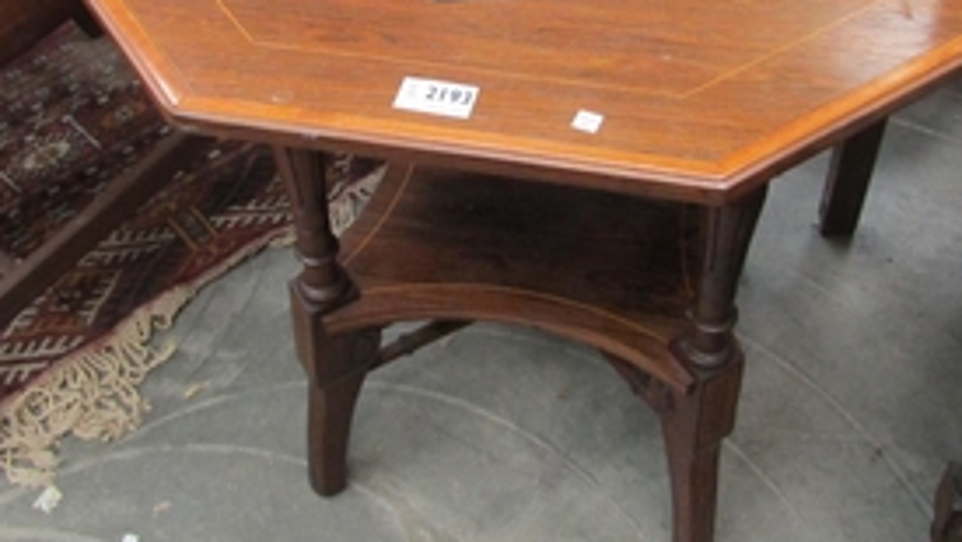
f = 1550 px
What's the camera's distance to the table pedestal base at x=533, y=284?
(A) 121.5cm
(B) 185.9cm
A
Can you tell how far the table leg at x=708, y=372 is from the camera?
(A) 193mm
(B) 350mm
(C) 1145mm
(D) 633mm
C
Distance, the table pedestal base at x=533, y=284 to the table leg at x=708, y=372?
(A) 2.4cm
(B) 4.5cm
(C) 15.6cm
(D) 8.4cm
C
